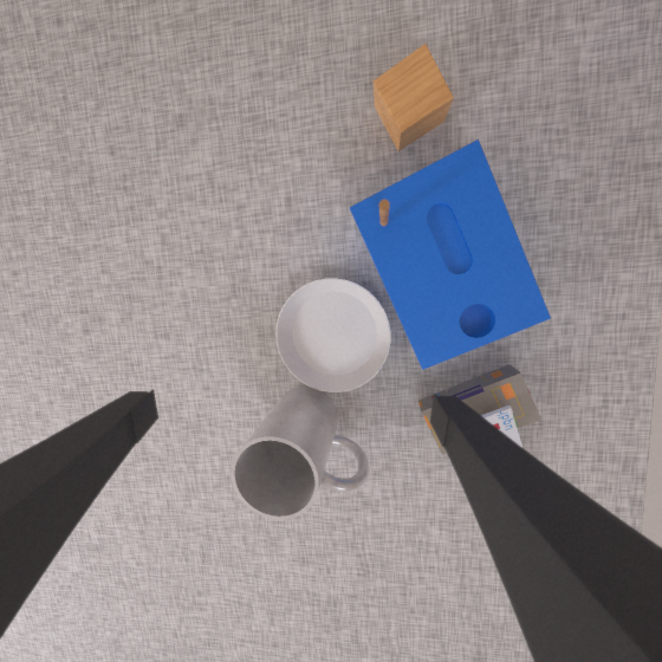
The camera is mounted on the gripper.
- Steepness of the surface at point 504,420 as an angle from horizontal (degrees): 27
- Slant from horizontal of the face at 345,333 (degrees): 0
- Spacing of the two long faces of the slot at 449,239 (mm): 19
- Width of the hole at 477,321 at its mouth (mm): 25
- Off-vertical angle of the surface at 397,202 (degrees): 90
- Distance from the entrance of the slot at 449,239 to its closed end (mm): 4
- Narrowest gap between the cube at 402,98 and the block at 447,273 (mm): 35
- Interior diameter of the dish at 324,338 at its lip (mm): 107
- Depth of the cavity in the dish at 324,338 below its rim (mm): 14
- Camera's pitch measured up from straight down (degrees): 13
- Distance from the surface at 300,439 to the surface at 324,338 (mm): 112
